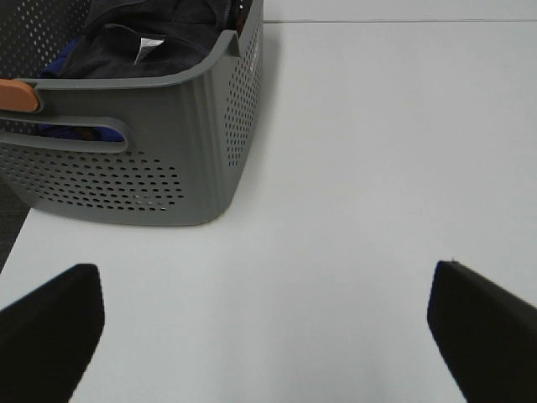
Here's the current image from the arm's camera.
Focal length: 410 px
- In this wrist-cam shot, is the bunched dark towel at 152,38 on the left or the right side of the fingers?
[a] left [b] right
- a
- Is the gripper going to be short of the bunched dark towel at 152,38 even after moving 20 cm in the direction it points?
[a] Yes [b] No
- a
